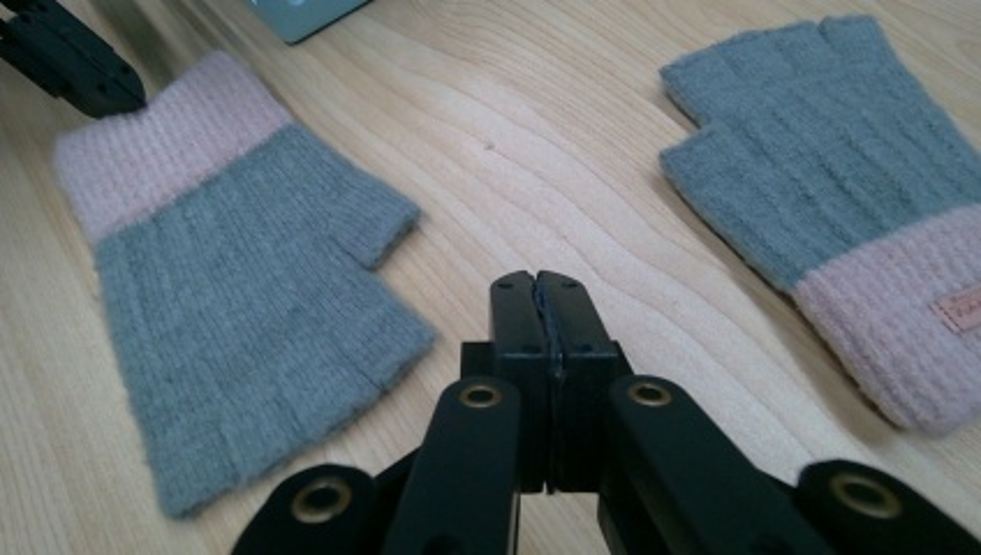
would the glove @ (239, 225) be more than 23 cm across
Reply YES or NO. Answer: NO.
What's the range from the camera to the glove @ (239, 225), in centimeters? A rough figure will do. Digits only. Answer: 18
